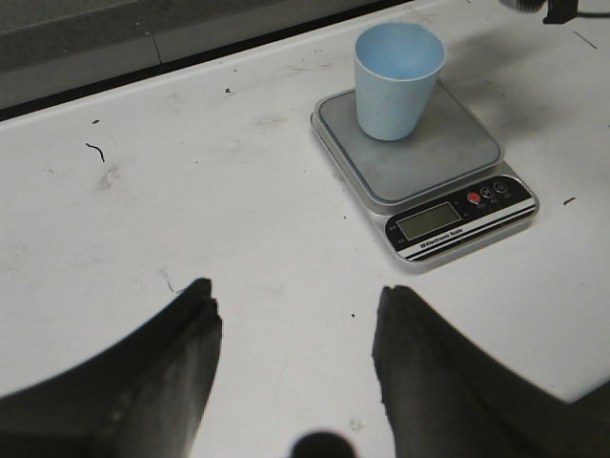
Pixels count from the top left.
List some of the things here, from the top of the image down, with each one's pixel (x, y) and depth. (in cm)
light blue cup: [397, 66]; 42.8 cm
silver electronic scale: [445, 191]; 42.3 cm

